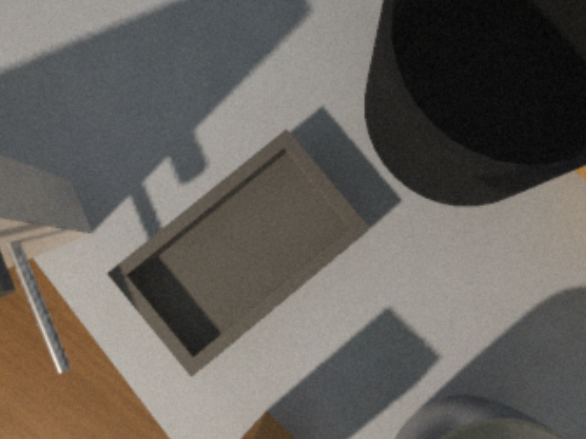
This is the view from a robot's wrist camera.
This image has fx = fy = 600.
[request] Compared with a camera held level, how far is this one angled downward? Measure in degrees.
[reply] around 84 degrees
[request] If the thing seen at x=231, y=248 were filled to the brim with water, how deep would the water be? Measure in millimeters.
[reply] around 10 millimetres
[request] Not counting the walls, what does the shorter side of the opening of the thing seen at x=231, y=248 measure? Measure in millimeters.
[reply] around 39 millimetres
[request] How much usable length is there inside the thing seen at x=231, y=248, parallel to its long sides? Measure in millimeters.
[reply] around 75 millimetres
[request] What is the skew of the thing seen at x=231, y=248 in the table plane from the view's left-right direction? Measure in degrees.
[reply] around 39 degrees
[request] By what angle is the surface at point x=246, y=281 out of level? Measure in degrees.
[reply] around 0 degrees
